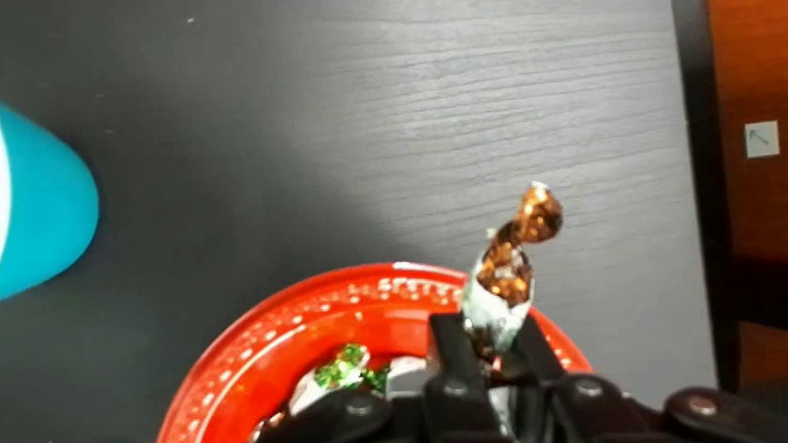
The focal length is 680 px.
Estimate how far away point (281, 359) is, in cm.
25.0
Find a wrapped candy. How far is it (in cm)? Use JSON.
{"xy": [500, 296], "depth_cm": 15.5}
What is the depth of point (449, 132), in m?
0.289
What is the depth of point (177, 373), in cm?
29.2
